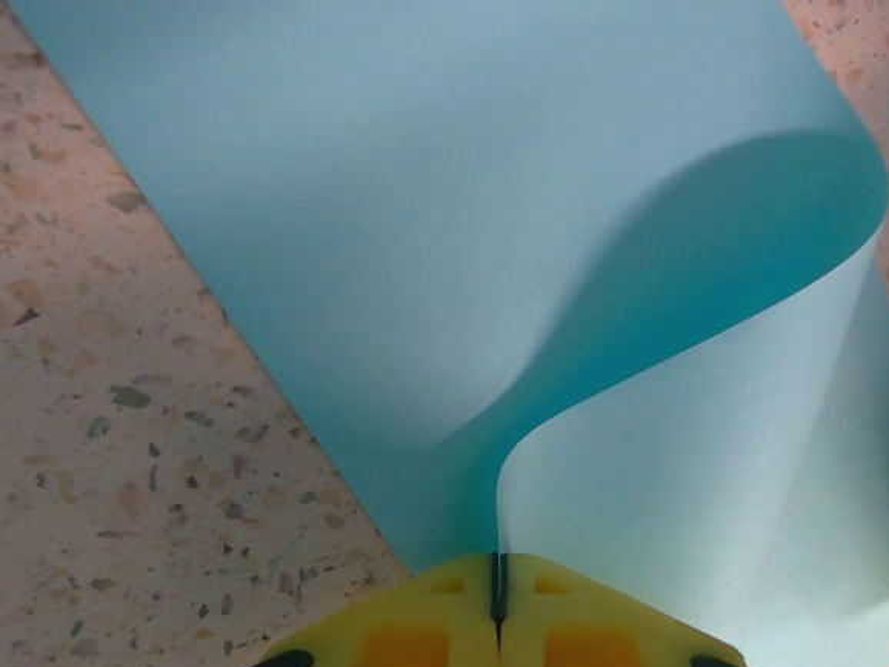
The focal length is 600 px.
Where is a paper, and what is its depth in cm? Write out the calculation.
Pixel: (548, 245)
Endpoints: (313, 433), (825, 75)
Size in the image = √((825 − 313)² + (433 − 75)²) = 625 px
Real size ≈ 10.3 cm
Depth = focal length × real size ÷ size in the image = 600 × 10.3 ÷ 625 = 9.9 cm
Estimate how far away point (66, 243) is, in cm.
7.8
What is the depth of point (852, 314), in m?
0.110
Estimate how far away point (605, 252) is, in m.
0.096
